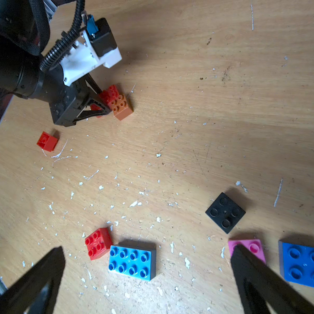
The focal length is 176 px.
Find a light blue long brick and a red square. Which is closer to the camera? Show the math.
Light blue long brick: at (132, 262), depth: about 23.2 cm
Red square: at (97, 242), depth: about 26.3 cm
Compare the depths: 23.2 < 26.3
Closer: light blue long brick
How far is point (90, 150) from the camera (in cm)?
35.0
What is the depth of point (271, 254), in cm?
19.0
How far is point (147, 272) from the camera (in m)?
0.220
